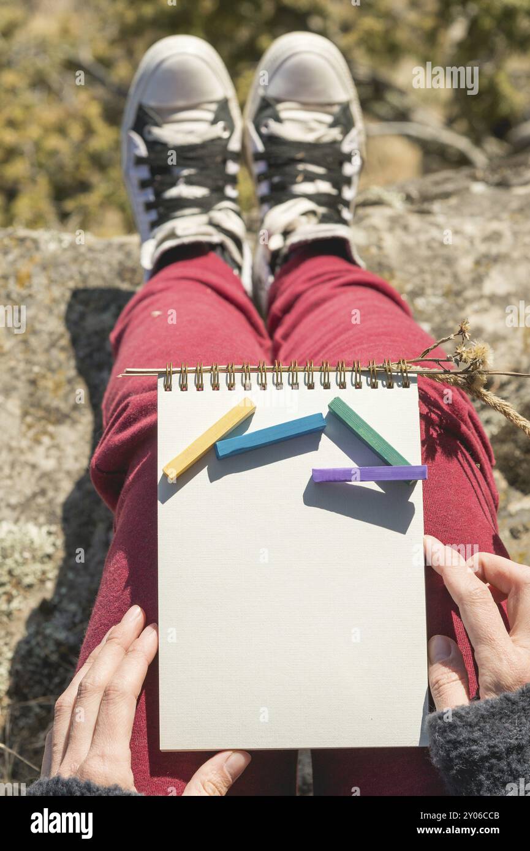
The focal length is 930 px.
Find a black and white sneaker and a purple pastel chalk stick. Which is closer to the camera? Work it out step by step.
Black and white sneaker: pixel (301, 150), depth ~ 82.5 cm
Purple pastel chalk stick: pixel (371, 474), depth ~ 52.5 cm
Depths: 52.5 < 82.5
Closer to the camera: purple pastel chalk stick
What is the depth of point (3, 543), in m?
0.707
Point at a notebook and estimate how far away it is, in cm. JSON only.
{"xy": [290, 574], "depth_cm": 52.8}
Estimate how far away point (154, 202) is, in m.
0.814
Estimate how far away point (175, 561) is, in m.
0.527
